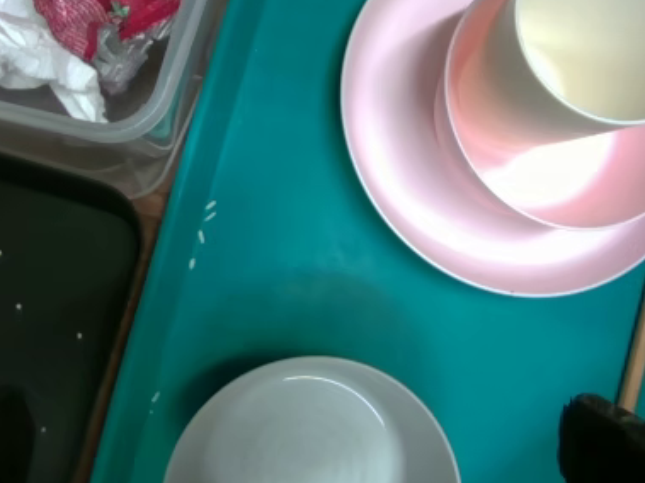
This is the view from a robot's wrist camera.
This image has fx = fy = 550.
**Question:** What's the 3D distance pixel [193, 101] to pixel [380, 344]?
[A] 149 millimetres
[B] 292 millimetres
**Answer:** A

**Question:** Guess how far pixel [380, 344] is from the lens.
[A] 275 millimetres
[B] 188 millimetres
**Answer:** A

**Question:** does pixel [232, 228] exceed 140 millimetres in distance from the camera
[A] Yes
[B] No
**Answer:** A

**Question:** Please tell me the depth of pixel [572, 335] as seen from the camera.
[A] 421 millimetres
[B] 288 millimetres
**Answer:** B

